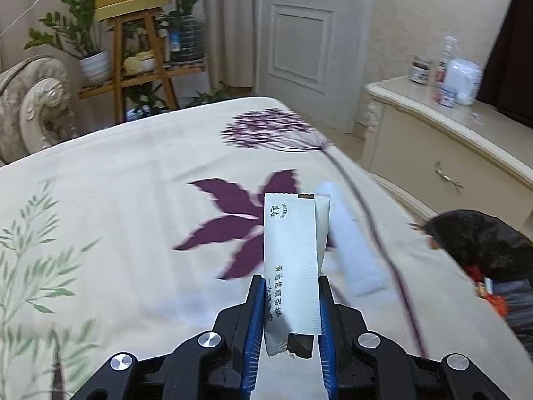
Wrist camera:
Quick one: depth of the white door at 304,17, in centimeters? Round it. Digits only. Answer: 147
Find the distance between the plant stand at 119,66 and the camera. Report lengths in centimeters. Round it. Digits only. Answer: 91
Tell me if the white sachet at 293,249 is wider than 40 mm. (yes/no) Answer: No
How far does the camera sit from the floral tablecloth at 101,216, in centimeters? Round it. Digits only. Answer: 22
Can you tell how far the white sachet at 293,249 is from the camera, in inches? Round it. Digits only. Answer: 5
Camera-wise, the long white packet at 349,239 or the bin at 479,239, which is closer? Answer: long white packet
